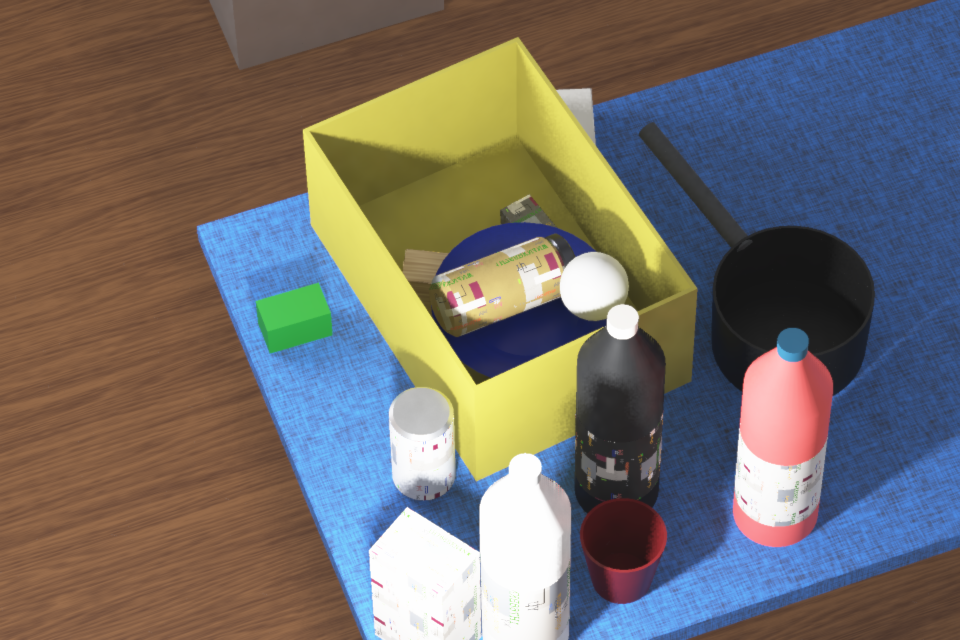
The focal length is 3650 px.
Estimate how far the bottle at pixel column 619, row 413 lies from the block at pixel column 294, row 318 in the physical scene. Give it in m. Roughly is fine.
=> 0.4 m
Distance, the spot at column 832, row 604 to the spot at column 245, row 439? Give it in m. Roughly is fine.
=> 0.8 m
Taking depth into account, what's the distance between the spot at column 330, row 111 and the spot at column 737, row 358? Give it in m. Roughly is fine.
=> 1.6 m
